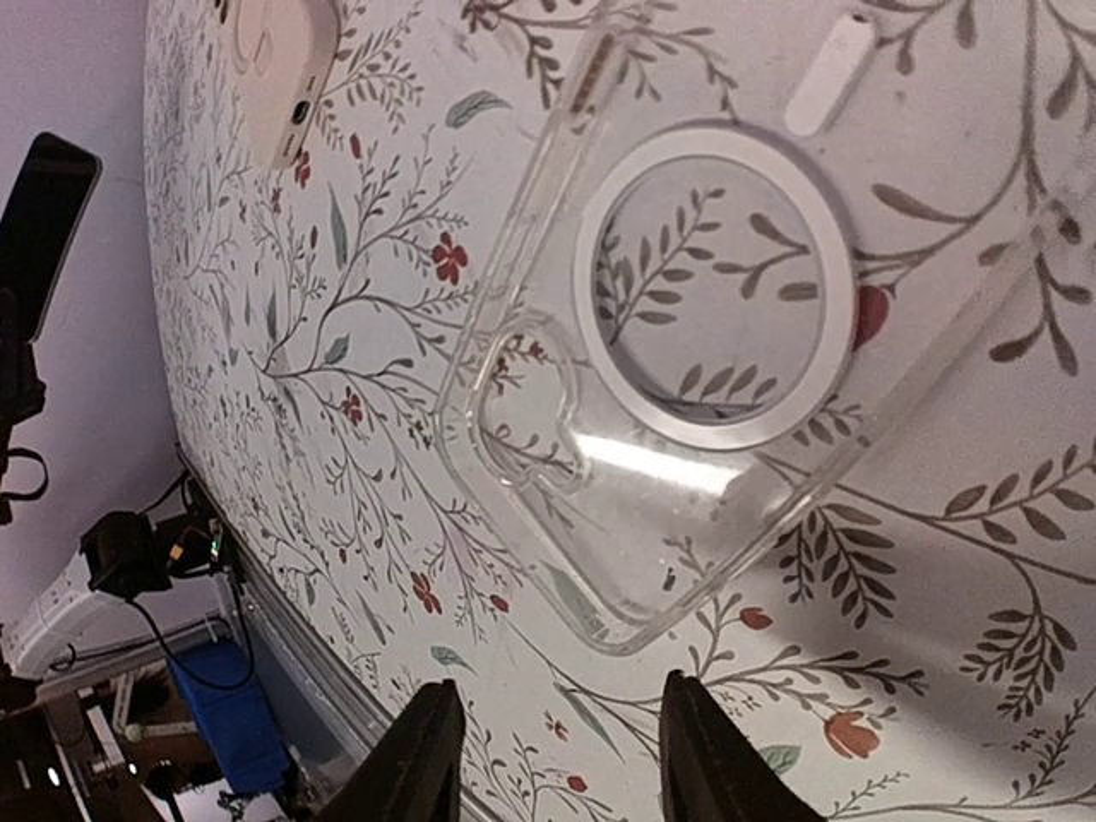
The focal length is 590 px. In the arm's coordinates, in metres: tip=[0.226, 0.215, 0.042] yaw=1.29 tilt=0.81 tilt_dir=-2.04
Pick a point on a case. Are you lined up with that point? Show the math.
Case: pixel (685, 343)
Where the gripper would land if lowered vertically: (679, 614)
Gap right in the image ≈ -0.002 m
Gap up in the image ≈ 0.058 m
Image right, in the arm's axes = (cos(yaw), sin(yaw)) = (cos(1.29), sin(1.29)) = (0.277, 0.961)
Image up, in the arm's axes = (-sin(yaw), cos(yaw)) = (-0.961, 0.277)
Move = gap right × image right + gap up × image up = -0.002 × (0.277, 0.961) + 0.058 × (-0.961, 0.277) = (-0.056, 0.014) m
New position = tip + move = (0.226, 0.215) + (-0.056, 0.014) = (0.170, 0.229) m
Length of the move = √((-0.056)² + 0.014²) = 0.058 m
Lined up (within 0.02 m)? 0.058 ≥ 0.02, so no
